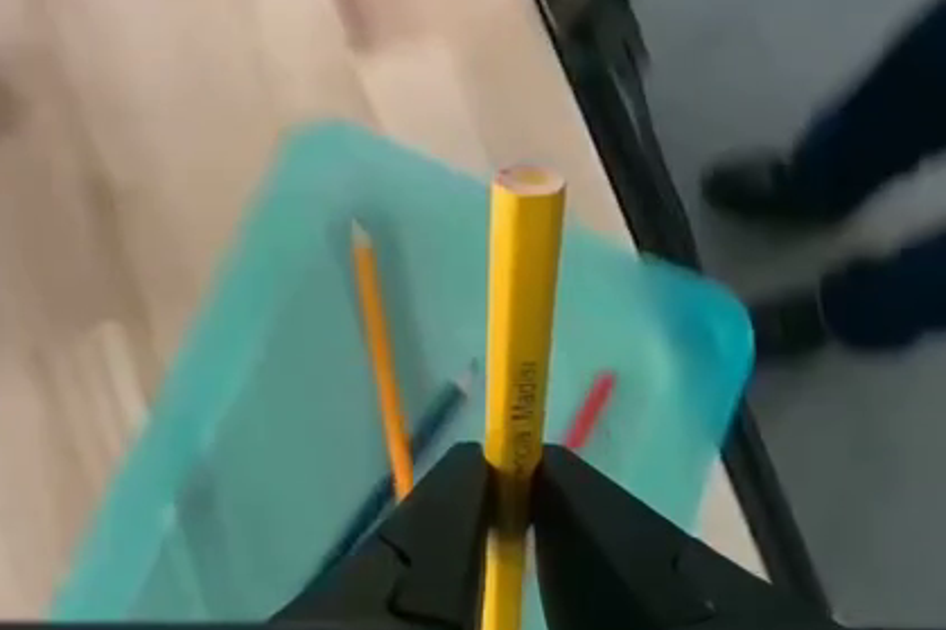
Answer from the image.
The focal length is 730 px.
Please say which is farther from the gripper's fingertips: the red pencil near (588, 412) or the yellow pencil near (520, 312).
=> red pencil
Which way in the frame, right or left, does the orange pencil near (382, 371) need to be nudged to align with the gripper?
=> right
Is the dark pencil near (418, 448) to the left of the tool center point of the end effector?
=> yes
